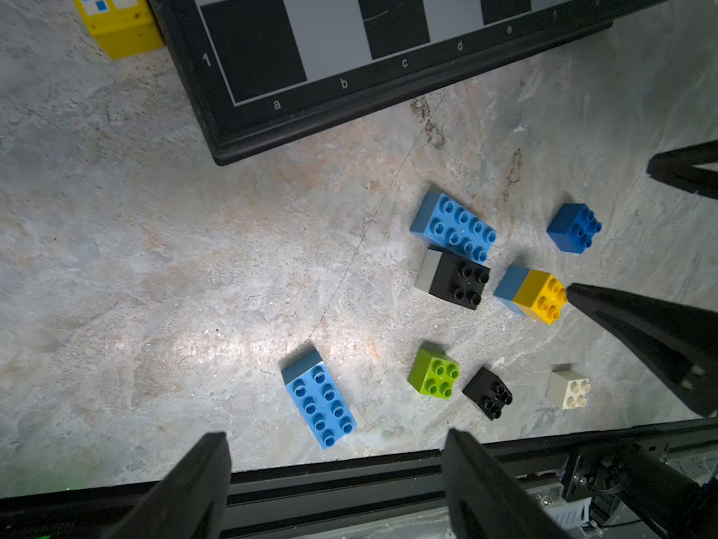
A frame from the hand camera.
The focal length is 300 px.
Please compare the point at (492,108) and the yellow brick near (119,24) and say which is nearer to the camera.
the yellow brick near (119,24)
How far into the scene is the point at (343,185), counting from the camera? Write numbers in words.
twenty-two centimetres
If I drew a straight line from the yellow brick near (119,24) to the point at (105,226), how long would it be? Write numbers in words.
ten centimetres
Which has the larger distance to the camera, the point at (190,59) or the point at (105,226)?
the point at (105,226)
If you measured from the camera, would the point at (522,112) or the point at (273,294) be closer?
the point at (273,294)
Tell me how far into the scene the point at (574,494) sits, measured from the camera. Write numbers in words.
thirty-nine centimetres
